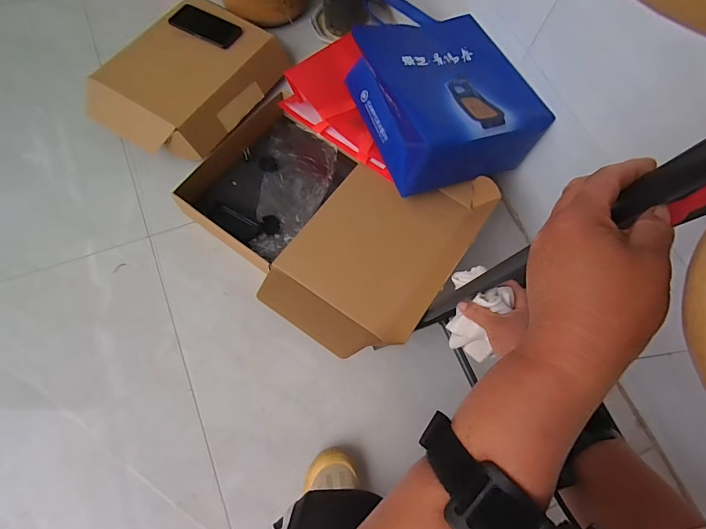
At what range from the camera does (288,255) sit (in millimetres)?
749

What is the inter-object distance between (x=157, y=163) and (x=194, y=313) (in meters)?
0.33

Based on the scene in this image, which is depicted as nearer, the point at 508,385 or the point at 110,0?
the point at 508,385

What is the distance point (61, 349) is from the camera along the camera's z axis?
2.287 feet

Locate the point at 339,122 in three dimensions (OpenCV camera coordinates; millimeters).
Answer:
(-30, -302, 819)

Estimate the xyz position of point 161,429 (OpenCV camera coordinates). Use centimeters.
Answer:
(-34.1, 29.5, 68.8)

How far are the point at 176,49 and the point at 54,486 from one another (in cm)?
90.7

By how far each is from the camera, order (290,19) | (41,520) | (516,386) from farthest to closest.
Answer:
(290,19), (41,520), (516,386)

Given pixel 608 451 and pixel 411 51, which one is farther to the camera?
pixel 411 51

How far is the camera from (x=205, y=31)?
90.2cm

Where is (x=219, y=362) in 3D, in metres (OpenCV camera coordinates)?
(-0.257, 0.188, 0.742)

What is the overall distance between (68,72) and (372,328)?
38.07 inches

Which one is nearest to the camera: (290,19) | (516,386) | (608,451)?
(516,386)

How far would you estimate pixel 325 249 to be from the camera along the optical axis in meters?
0.77

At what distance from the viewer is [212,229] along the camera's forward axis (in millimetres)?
759

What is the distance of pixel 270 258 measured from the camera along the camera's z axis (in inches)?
31.78

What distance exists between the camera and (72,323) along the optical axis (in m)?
0.72

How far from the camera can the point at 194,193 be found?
0.80 m

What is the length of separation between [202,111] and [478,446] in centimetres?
85.4

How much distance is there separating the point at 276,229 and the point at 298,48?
0.52 m

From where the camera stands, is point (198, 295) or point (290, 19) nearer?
point (198, 295)

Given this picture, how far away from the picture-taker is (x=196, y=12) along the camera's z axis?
0.90 meters

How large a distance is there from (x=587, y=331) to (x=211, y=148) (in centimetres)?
84.2
